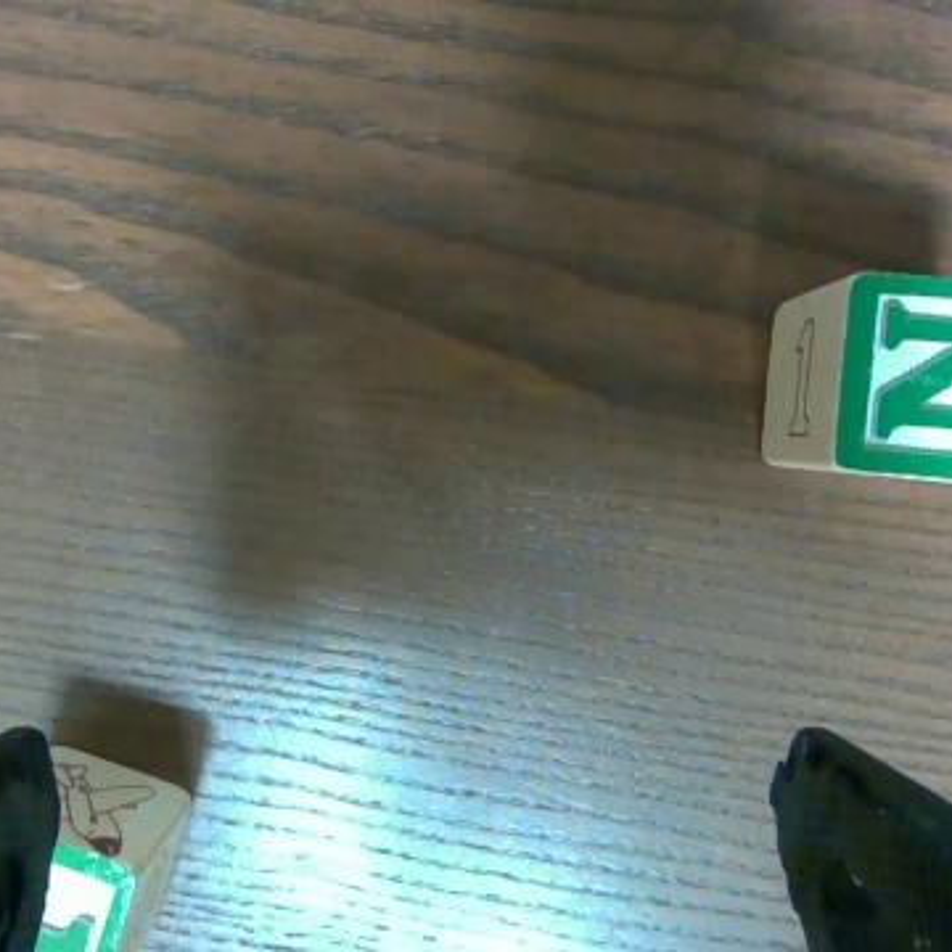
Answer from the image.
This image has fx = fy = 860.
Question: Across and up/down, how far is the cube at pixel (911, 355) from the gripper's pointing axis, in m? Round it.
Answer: right by 0.07 meters, up by 0.03 meters

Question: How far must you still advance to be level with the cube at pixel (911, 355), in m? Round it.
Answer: about 0.05 meters

